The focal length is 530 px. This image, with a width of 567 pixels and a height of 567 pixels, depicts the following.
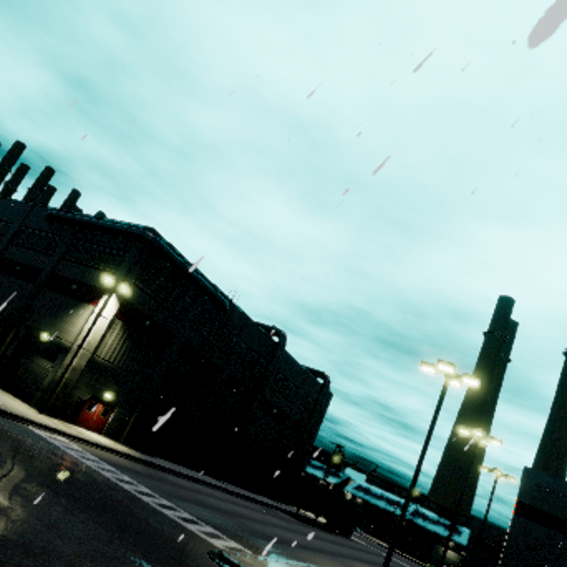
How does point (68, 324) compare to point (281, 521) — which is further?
point (281, 521)

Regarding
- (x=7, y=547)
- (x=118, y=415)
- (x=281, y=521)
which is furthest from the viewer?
(x=281, y=521)

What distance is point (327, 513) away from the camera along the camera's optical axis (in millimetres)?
58831

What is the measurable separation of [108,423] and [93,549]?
94.1ft

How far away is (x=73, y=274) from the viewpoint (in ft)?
135

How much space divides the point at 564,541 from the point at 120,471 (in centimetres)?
2972

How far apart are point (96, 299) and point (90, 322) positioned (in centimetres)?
201

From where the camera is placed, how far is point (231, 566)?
1813 centimetres

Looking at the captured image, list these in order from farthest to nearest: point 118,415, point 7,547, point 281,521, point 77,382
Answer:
point 281,521, point 118,415, point 77,382, point 7,547

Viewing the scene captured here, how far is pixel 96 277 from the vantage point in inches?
1567

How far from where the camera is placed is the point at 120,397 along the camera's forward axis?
133ft

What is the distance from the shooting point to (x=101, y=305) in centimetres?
3780

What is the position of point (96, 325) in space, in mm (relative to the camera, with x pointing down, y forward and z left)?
(2975, 37185, 13213)

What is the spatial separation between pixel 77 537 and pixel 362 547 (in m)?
53.9

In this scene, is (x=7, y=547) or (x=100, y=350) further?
(x=100, y=350)

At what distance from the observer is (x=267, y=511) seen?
48.0 metres

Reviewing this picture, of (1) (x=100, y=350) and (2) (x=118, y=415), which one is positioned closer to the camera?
(1) (x=100, y=350)

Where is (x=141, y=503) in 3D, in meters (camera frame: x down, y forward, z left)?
(9.20, 22.40, 5.99)

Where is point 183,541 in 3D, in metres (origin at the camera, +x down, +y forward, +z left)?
(9.11, 18.99, 3.59)

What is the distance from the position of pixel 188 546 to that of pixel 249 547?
6.64m

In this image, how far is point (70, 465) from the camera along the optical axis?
2315cm

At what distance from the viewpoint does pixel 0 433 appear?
887 inches

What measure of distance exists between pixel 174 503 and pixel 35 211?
3237 centimetres
